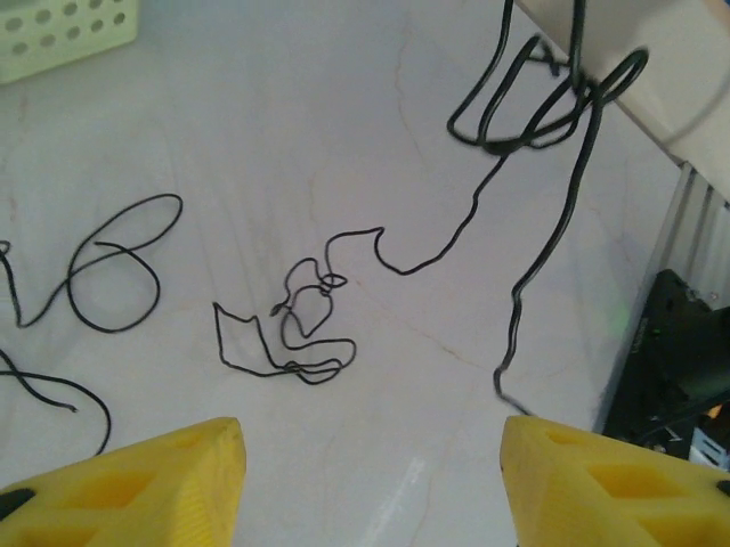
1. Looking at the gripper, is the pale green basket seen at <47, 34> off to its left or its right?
left
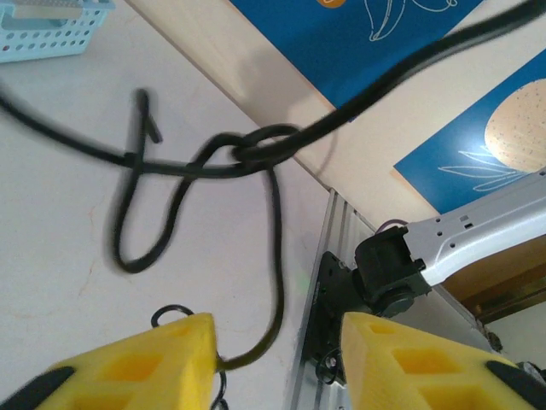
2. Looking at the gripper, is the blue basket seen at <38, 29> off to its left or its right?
left
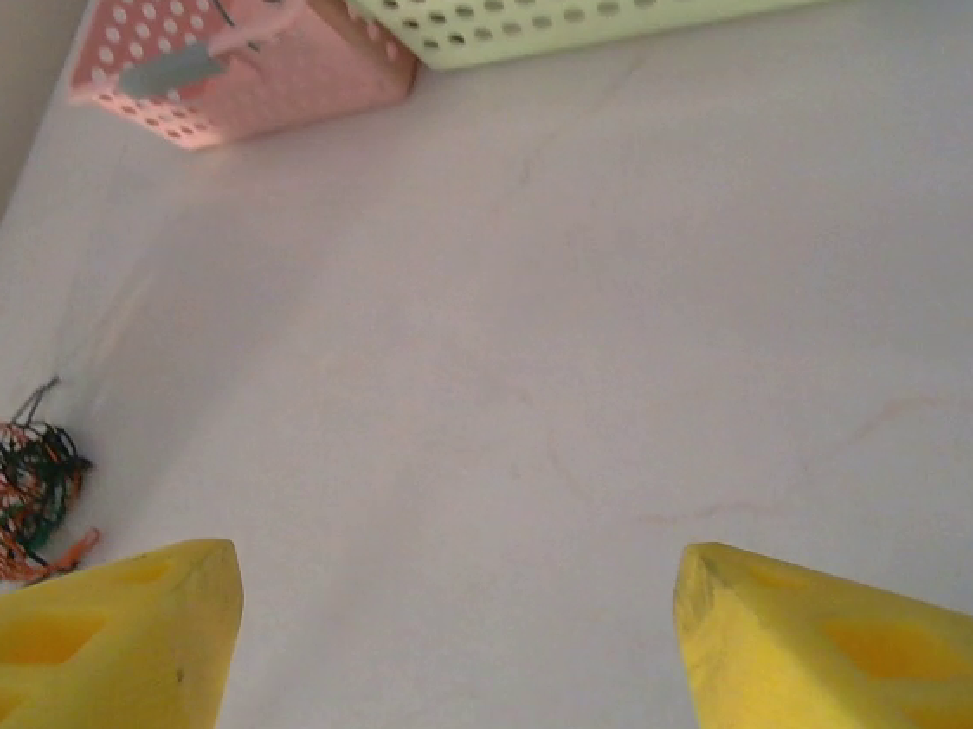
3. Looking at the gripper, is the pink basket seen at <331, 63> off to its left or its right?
left
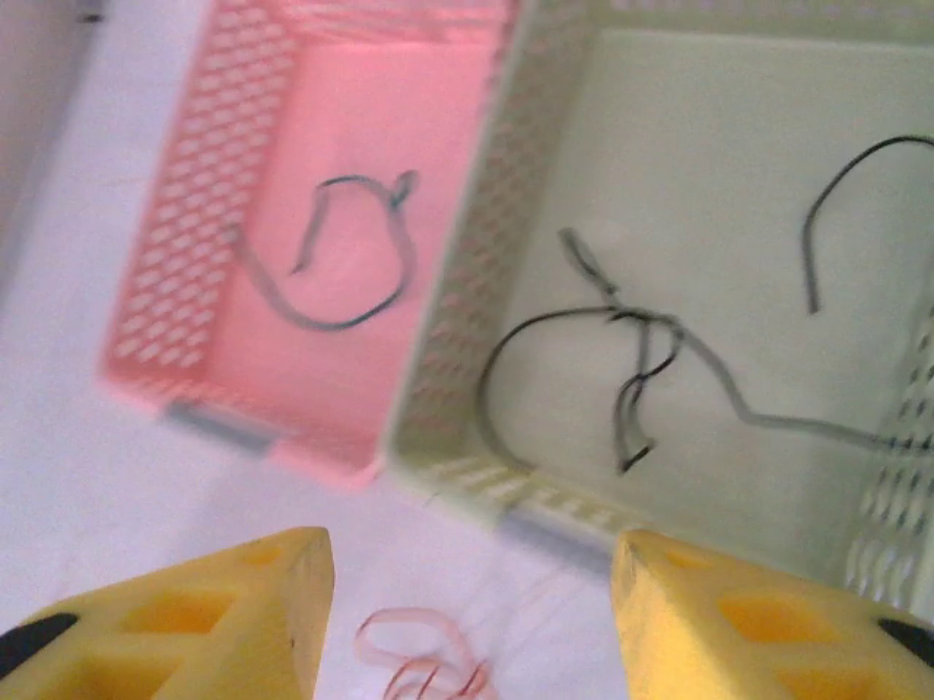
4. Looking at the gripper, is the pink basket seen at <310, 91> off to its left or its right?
left
